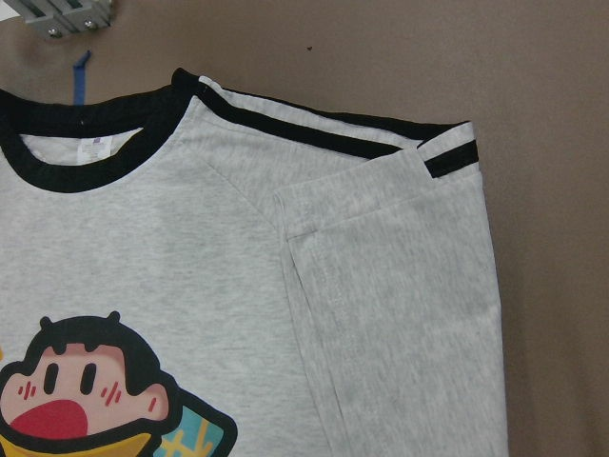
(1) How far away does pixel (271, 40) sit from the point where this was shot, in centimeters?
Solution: about 32.0 cm
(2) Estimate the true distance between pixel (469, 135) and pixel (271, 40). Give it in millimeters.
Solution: about 163 mm
